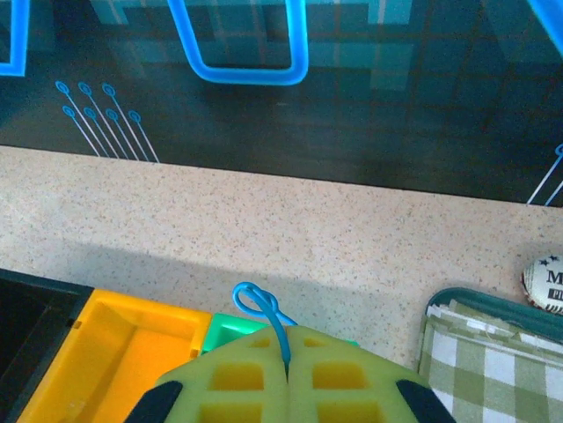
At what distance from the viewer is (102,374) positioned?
0.33 metres

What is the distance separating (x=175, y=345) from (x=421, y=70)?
36.0 cm

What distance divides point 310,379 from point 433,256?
0.35m

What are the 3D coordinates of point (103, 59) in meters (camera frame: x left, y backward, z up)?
(0.209, -0.397, 0.181)

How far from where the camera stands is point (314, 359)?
7.2cm

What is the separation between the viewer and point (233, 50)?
1.140ft

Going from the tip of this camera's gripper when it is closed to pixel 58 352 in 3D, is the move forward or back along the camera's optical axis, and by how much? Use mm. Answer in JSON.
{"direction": "forward", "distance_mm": 191}

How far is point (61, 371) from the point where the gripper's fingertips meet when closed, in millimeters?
276

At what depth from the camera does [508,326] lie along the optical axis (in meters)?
0.32

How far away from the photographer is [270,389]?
0.200 feet

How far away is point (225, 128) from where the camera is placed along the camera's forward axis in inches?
17.12

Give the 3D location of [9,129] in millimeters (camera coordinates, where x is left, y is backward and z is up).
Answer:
(446, -555, 140)

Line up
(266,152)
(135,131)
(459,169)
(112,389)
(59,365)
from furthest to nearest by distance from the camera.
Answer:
(135,131)
(266,152)
(459,169)
(112,389)
(59,365)

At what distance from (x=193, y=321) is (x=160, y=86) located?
27.8 cm

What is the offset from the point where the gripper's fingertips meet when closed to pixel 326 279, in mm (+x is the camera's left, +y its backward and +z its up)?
(-47, -287, -37)

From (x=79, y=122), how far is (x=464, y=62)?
497 millimetres

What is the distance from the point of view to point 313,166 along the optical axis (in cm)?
44.9

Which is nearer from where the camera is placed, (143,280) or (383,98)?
(383,98)

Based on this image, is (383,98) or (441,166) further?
(441,166)

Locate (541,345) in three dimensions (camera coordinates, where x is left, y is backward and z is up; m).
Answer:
(-0.233, -0.306, -0.117)

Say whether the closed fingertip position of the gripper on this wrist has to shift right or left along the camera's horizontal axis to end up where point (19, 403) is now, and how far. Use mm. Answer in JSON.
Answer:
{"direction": "left", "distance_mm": 206}

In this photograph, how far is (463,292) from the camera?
339 mm

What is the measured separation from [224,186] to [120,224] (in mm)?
149

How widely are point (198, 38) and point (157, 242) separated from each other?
243 mm

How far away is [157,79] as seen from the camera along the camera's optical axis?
0.40 metres

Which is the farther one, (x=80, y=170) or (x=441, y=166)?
(x=80, y=170)

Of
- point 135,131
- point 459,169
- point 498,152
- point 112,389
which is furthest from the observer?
point 135,131
